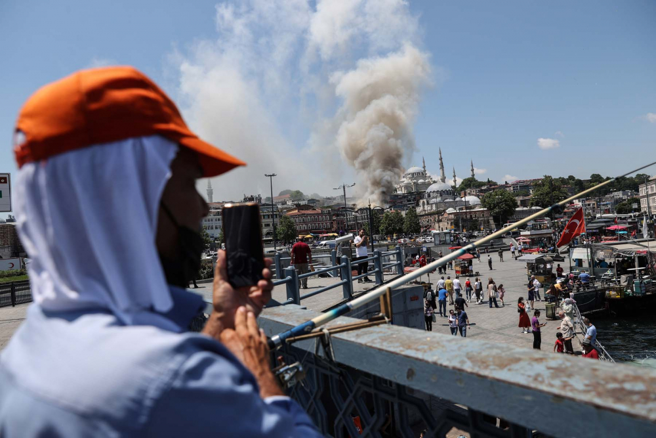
The range from the camera to the white head cloth is 25.7 in.
Looking through the camera, pixel 78,302 is about 25.3 in away.
Looking at the black face mask and the black smartphone, the camera sits closer to the black face mask.
The distance separating the orange baseball cap at 106,117 and the black face mask at 184,255 is roughly 7.9 in.
Seen from the camera, the orange baseball cap lies at a depth of 26.3 in.
